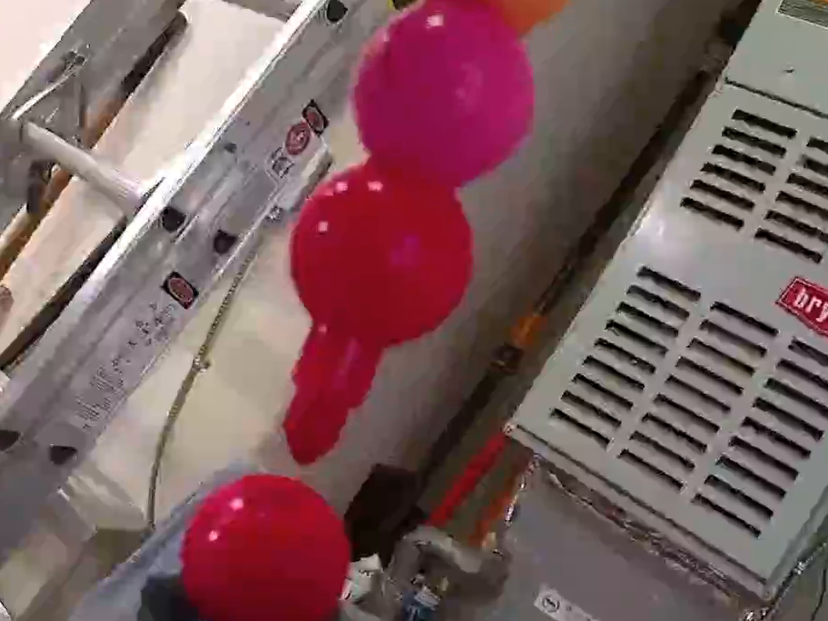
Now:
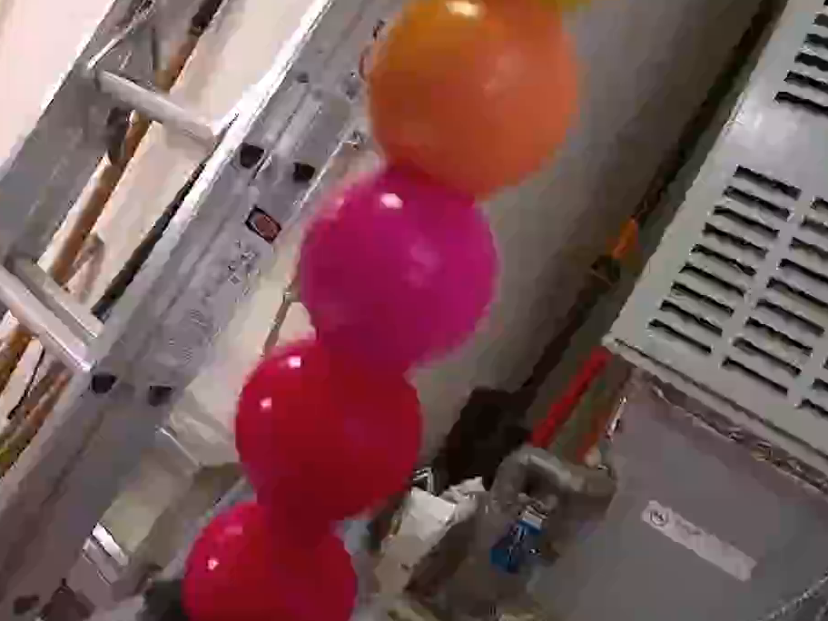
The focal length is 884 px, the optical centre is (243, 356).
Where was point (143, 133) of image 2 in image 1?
[62, 190]
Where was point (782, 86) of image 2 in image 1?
[687, 193]
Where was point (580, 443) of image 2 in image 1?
[477, 527]
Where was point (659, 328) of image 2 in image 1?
[559, 417]
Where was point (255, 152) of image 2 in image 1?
[177, 216]
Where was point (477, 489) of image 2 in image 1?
[373, 568]
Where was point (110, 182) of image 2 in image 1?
[23, 235]
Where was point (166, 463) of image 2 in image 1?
[59, 527]
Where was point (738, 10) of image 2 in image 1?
[643, 122]
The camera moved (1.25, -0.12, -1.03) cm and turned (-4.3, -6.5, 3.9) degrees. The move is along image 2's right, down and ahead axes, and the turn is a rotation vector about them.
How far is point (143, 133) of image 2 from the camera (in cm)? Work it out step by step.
Same point in image 1: (62, 190)
Lens distortion: small
Corrected for the turn = (62, 190) rotated by (4.3, 6.5, -3.9) degrees = (149, 133)
Shift in x = 149 - 143 = 6 px, too small to triangulate
Estimated depth ≈ 160.9 cm
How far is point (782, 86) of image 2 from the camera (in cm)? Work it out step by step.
Same point in image 1: (687, 193)
Lens distortion: too large to triangulate
Estimated depth ≈ 95.6 cm
